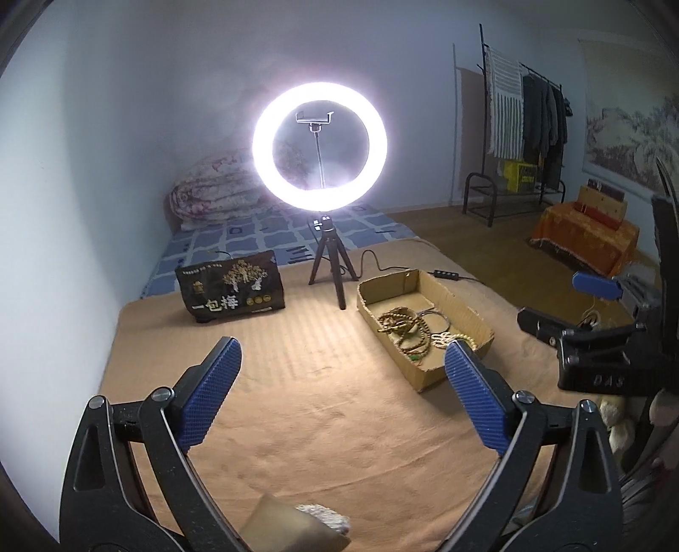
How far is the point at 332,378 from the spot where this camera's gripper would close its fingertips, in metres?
0.326

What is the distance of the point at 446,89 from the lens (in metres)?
1.700

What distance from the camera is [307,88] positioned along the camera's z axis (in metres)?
0.375

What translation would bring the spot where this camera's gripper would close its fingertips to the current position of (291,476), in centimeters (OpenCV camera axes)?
(-6.6, 24.6, 13.6)

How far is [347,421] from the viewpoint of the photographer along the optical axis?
0.343m

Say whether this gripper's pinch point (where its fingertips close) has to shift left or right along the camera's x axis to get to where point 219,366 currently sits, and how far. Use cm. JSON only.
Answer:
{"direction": "left", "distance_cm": 4.9}

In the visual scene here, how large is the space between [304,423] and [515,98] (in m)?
2.524

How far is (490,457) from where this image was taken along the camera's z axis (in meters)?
0.255

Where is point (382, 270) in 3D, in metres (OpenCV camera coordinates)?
(0.118, 0.005, 0.717)

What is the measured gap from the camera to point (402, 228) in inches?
38.99

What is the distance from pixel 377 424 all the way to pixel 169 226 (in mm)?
1225

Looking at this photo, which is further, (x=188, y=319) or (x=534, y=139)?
(x=534, y=139)

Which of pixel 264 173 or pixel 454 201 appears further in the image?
pixel 454 201

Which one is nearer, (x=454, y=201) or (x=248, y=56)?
(x=248, y=56)

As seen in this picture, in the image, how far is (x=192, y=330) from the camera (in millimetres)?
519

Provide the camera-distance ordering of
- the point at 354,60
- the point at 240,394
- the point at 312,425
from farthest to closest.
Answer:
the point at 354,60 > the point at 240,394 > the point at 312,425

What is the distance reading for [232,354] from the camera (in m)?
0.107

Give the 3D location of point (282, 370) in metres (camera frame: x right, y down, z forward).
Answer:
(-0.102, 0.183, 0.435)

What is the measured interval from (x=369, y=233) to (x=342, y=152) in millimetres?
1039

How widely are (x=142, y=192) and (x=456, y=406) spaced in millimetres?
1175

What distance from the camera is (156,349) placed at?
0.460m

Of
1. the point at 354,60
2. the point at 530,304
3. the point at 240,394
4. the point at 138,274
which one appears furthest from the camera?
the point at 354,60

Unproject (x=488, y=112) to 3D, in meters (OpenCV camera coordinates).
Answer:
(1.148, -1.204, 1.516)

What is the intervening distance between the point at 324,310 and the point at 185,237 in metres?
0.884

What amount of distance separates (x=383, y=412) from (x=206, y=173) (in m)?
1.166

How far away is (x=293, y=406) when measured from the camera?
1.211 ft

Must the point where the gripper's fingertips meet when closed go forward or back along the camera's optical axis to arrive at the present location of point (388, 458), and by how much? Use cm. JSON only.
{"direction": "forward", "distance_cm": 15.4}
